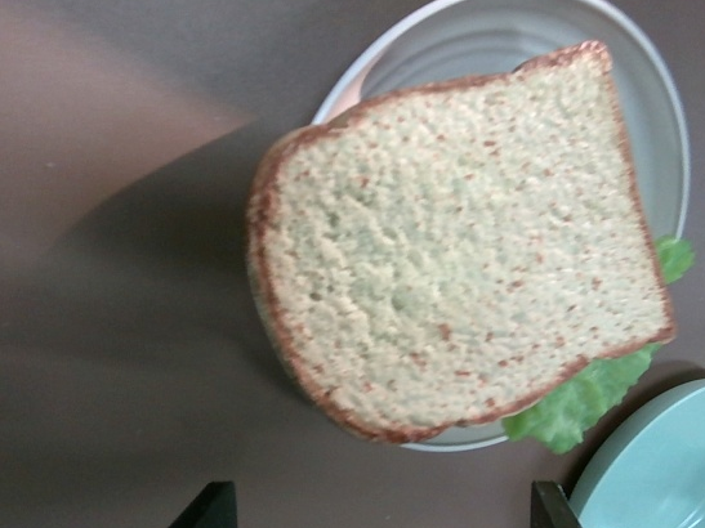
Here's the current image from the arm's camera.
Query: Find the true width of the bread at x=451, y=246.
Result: Roughly 12.2 cm.
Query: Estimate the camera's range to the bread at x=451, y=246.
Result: 14.7 cm from the camera.
